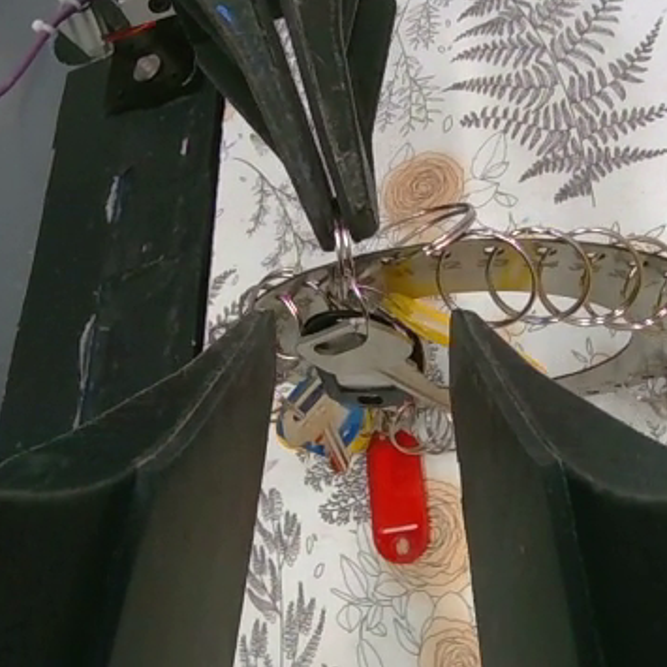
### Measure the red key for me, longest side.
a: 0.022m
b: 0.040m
b

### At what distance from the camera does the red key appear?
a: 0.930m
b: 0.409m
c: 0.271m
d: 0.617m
c

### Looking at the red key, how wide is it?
0.020m

